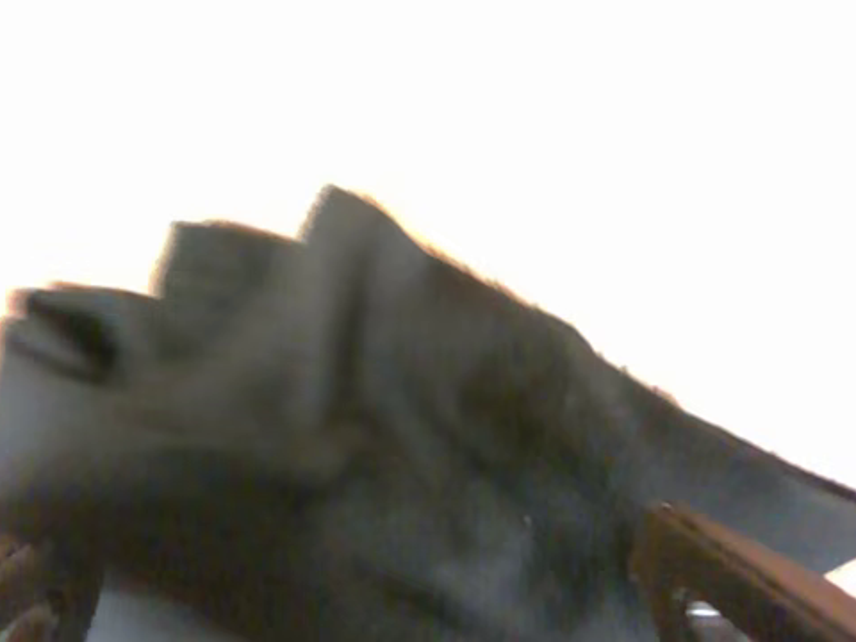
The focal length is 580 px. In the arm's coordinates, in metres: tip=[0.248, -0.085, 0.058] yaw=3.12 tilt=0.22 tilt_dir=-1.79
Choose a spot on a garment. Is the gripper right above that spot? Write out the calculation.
Garment: at (343, 448)
Spot straight below the gripper: (361, 385)
Error right in the picture ≈ -0.006 m
Error up in the picture ≈ -0.019 m
Picture right, in the arm's axes = (cos(yaw), sin(yaw)) = (cos(3.12), sin(3.12)) = (-1.000, 0.022)
Picture up, in the arm's axes = (-sin(yaw), cos(yaw)) = (-0.022, -1.000)
Move = error right × picture right + error up × picture up = -0.006 × (-1.000, 0.022) + (-0.019) × (-0.022, -1.000) = (0.006, 0.019) m
Target = tip + move = (0.248, -0.085) + (0.006, 0.019) = (0.254, -0.066) m
Distance to move = √(0.006² + 0.019²) = 0.01992 m
Lined up (within 0.02 m)? 0.01992 < 0.02, so yes
